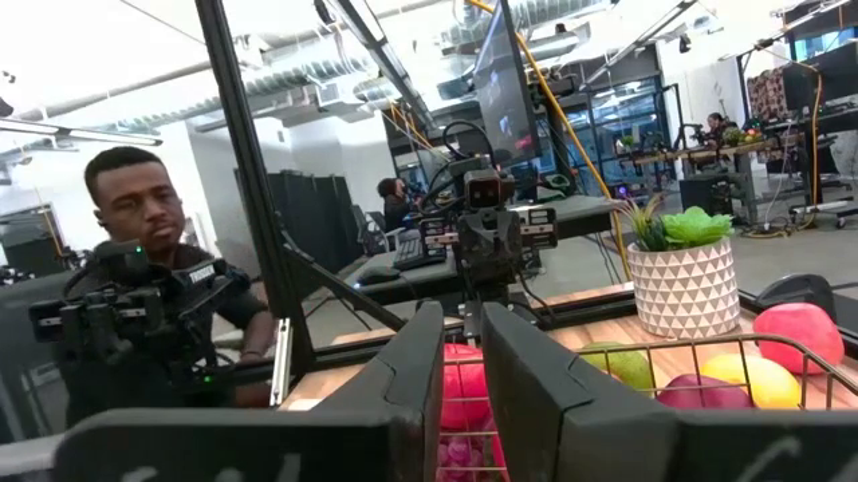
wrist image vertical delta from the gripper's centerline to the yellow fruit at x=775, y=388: 0.181 m down
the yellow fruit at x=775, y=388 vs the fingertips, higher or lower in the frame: lower
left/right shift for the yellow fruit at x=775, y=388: 0.275 m right
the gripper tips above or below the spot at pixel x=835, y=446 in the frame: above
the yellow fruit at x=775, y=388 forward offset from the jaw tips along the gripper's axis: 0.195 m
